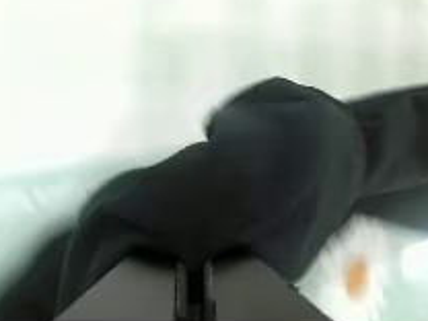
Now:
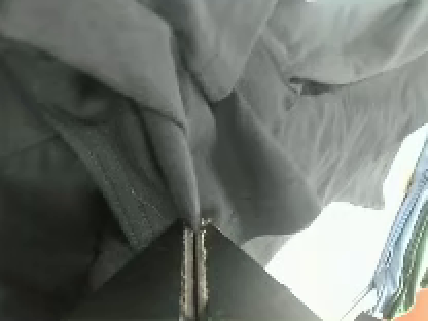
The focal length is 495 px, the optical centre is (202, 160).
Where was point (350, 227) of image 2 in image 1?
[405, 264]
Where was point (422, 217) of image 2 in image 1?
out of view
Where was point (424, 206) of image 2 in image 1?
out of view
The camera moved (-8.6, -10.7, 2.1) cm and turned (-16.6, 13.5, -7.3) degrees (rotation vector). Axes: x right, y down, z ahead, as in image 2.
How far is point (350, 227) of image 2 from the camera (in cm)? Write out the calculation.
In image 1: (405, 264)
Lens distortion: small
With the camera's turn undone = (405, 264) rotated by (16.6, -13.5, 7.3) degrees = (271, 133)
Disparity in y = 133 − 227 = -94 px
Pixels from centre = 133 − 160 = -27 px
Depth = (focal length × move down − pixels from centre × move ahead) ÷ disparity = (495 × (-10.7) − (-27) × 2.1) ÷ (-94) = (-5296.5 − (-56.7)) ÷ (-94) = -5239.8 ÷ (-94) = 55.7 cm
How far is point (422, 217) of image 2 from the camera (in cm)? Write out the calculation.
In image 1: out of view, so can't triangulate
Depth ≈ 74.7 cm
